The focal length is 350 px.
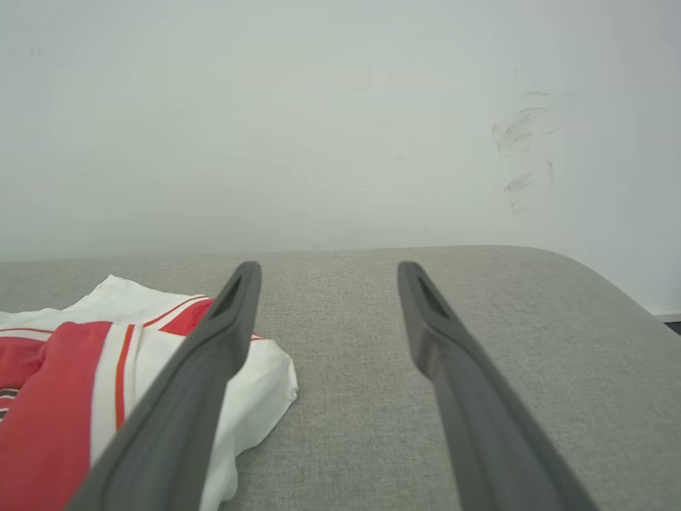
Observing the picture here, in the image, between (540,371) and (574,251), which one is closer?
(540,371)

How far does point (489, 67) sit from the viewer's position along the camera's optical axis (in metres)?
0.513

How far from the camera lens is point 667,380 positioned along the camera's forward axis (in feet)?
0.839

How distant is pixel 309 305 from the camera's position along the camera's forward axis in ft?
1.041

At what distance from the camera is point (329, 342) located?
275mm

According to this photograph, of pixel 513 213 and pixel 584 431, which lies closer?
pixel 584 431

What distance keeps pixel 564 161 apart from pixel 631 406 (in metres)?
0.468

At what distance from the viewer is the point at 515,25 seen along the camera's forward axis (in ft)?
1.607

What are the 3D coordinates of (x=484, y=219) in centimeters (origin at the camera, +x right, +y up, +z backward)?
(25.4, 6.4, -62.4)

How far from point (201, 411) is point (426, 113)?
55.6 cm

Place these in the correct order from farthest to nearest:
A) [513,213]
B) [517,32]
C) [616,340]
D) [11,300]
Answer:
[513,213] → [517,32] → [11,300] → [616,340]

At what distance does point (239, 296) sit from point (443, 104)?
0.535m

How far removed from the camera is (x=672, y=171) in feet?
1.970

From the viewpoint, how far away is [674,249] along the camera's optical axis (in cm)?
67.3

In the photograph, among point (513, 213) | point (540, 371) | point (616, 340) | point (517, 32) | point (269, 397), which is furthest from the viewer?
point (513, 213)

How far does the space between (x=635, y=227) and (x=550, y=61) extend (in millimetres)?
357

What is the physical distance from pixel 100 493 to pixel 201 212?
59.2cm

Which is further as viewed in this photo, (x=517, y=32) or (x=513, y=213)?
(x=513, y=213)

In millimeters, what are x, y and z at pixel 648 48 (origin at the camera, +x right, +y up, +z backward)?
(460, 309, -510)

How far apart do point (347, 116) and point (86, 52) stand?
1.291 feet

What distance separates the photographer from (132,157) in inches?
21.42

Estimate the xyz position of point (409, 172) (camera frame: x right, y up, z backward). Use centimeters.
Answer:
(11.4, 13.8, -57.8)

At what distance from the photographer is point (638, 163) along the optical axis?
1.940ft
